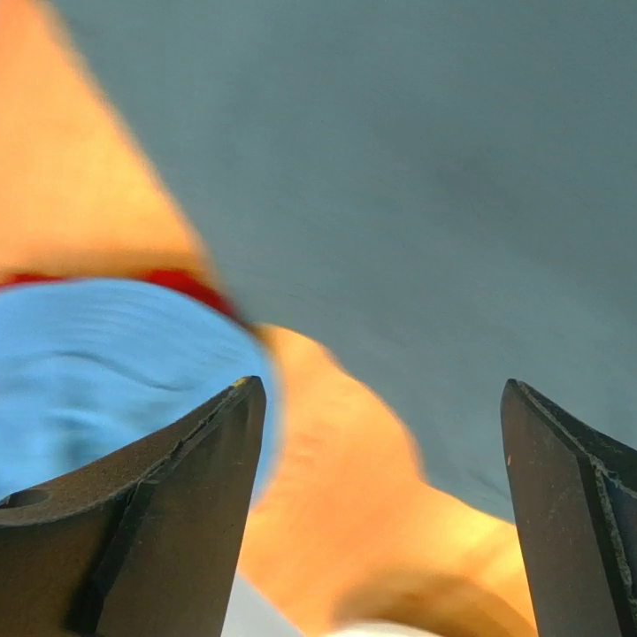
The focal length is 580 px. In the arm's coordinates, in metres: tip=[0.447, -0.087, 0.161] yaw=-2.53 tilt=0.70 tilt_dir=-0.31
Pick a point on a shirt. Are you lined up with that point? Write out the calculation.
Shirt: at (95, 366)
Going straight down, the gripper lands at: (524, 274)
Offset right in the picture ≈ -0.213 m
Offset up in the picture ≈ -0.062 m
Picture right, in the arm's axes = (cos(yaw), sin(yaw)) = (cos(-2.53), sin(-2.53)) = (-0.819, -0.574)
Picture up, in the arm's axes = (-sin(yaw), cos(yaw)) = (0.574, -0.819)
Move = offset right × picture right + offset up × picture up = -0.213 × (-0.819, -0.574) + (-0.062) × (0.574, -0.819) = (0.139, 0.173) m
Goal = tip + move = (0.447, -0.087) + (0.139, 0.173) = (0.586, 0.086) m
Distance to move = √(0.139² + 0.173²) = 0.222 m
Lined up (within 0.02 m)? 0.222 ≥ 0.02, so no
